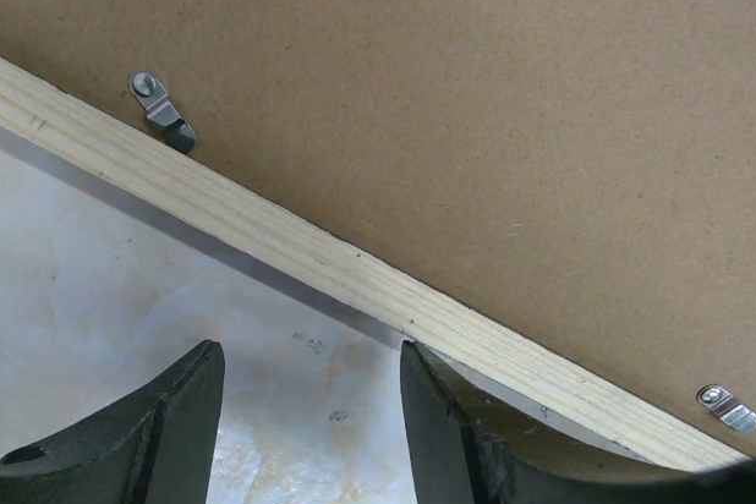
Right now, the brown backing board at (552, 146) is 9.1 cm from the gripper tips.
Taken left-right from the claw, the small metal clip at (177, 133) is located 3.6 cm left.
The forward distance from the fingertips along the approach axis to the small metal clip at (177, 133) is 4.2 cm.
